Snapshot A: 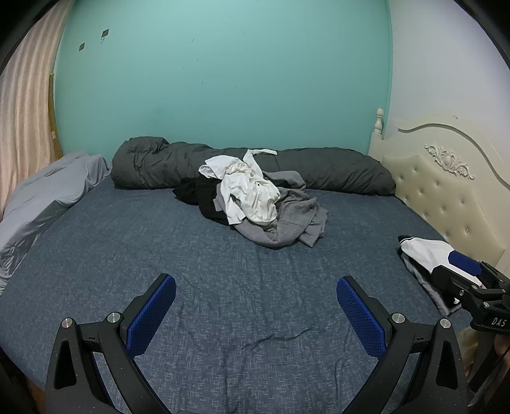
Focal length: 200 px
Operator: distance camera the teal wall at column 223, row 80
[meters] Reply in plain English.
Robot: Looking through the camera, the teal wall at column 223, row 80 is about 1.056 m away.
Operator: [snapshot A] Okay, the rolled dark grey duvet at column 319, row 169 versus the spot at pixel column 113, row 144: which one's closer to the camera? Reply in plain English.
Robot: Between the rolled dark grey duvet at column 319, row 169 and the spot at pixel column 113, row 144, the one more in the foreground is the rolled dark grey duvet at column 319, row 169.
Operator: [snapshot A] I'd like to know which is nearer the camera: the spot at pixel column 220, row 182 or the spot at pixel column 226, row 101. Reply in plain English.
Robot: Of the spot at pixel column 220, row 182 and the spot at pixel column 226, row 101, the lower depth value goes to the spot at pixel column 220, row 182.
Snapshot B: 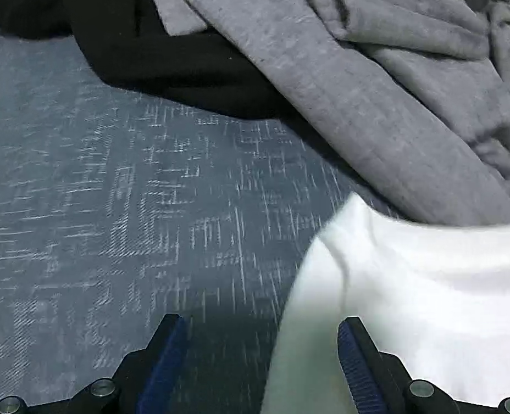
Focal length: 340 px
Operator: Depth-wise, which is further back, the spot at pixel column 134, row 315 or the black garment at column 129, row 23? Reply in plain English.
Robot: Between the spot at pixel column 134, row 315 and the black garment at column 129, row 23, the one lying at greater depth is the black garment at column 129, row 23.
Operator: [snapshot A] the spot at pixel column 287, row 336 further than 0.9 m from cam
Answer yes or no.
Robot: no
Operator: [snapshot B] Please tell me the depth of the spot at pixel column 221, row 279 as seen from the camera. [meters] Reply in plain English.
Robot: The spot at pixel column 221, row 279 appears at a camera distance of 0.142 m.
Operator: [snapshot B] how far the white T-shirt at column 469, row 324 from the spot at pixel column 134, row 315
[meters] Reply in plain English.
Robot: As the crow flies, the white T-shirt at column 469, row 324 to the spot at pixel column 134, row 315 is 0.153 m.
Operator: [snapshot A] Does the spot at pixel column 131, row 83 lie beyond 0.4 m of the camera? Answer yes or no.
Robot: yes
